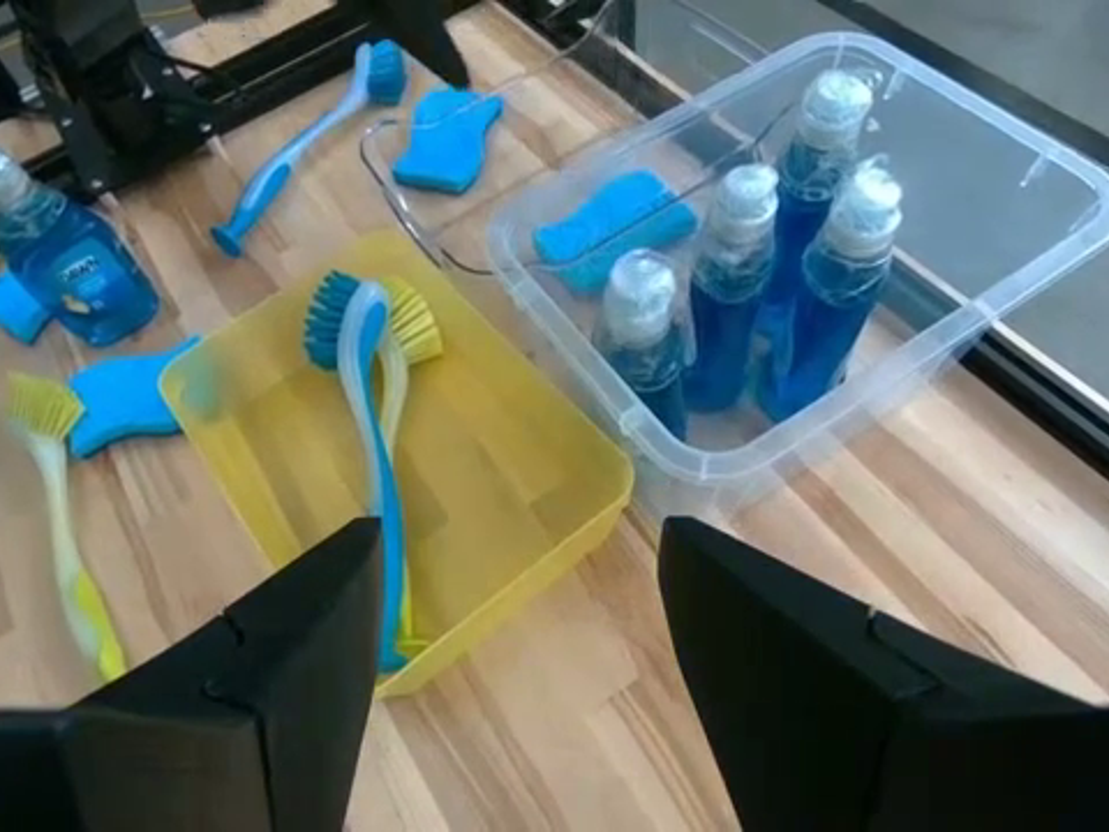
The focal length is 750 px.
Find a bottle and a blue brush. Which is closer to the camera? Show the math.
Bottle: at (75, 269), depth ≈ 52.3 cm
Blue brush: at (380, 82), depth ≈ 67.1 cm
Compare the depths: 52.3 < 67.1
Closer: bottle
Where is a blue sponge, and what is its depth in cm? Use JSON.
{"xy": [636, 195], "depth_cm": 55.2}
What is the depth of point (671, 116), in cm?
40.5
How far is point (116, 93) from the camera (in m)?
0.634
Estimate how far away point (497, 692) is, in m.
0.411
